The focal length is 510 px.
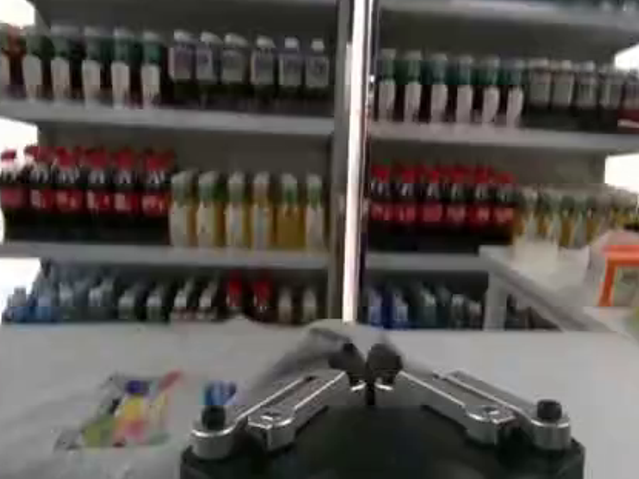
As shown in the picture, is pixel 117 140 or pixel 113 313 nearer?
pixel 113 313

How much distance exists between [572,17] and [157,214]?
1.267 metres

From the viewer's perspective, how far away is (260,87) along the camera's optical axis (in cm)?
138.6

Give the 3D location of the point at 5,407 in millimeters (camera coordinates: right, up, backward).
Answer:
(-279, -149, -464)

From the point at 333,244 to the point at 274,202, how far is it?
206 mm

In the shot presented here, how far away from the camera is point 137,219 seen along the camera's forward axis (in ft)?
4.595

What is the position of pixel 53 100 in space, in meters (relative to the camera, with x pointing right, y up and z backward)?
(-0.692, 0.359, -1.377)

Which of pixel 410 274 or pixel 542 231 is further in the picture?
pixel 410 274

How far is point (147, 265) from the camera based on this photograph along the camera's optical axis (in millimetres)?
1645

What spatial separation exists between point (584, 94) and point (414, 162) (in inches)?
21.28

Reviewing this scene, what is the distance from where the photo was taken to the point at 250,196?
143.6cm

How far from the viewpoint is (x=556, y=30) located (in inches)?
57.70

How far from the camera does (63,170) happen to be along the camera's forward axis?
1.376 metres

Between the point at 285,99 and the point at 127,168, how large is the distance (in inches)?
18.22

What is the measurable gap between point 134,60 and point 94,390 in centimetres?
110.2

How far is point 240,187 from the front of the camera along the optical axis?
4.617ft

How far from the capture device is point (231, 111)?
1.407 metres

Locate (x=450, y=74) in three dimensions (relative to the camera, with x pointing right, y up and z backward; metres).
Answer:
(0.364, 0.456, -1.404)

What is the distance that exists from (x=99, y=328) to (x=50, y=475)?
0.988 ft

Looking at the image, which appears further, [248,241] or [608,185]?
[608,185]

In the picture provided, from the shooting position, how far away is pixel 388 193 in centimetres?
143.0
